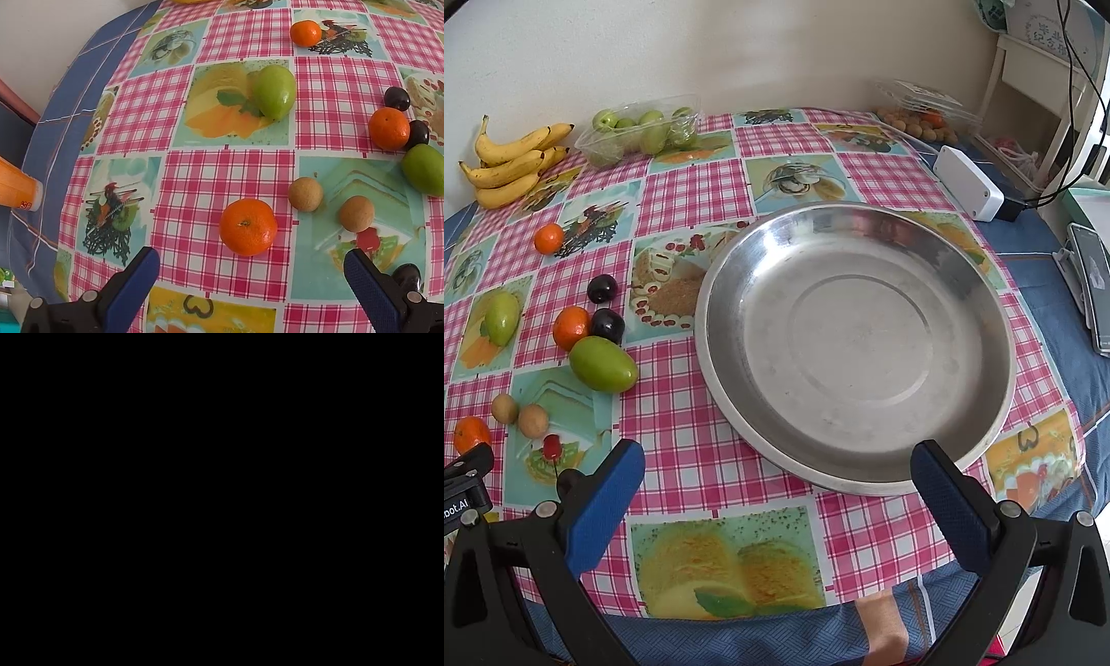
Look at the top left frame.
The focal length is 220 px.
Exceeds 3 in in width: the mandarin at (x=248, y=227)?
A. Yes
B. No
B
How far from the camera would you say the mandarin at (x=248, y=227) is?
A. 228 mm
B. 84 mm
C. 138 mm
C
